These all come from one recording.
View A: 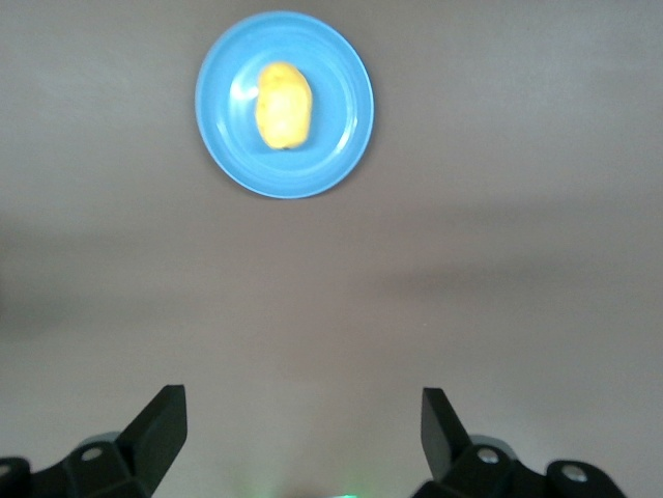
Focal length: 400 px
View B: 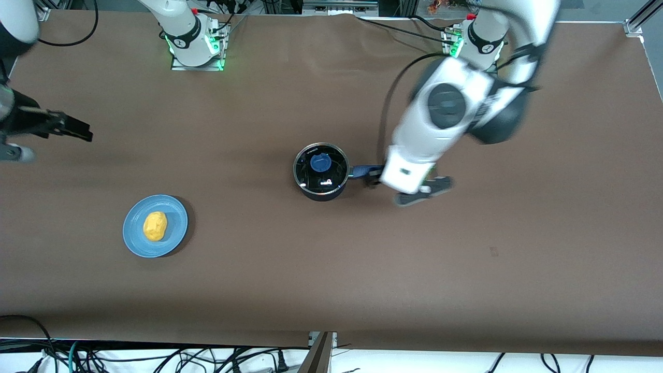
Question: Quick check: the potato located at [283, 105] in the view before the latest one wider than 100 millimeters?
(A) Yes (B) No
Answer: (B) No

